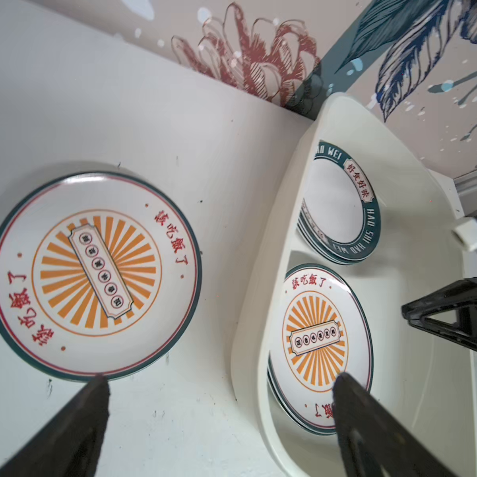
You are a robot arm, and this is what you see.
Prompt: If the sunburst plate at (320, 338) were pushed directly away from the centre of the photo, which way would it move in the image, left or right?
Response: Right

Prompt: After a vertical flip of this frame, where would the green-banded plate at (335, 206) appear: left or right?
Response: Right

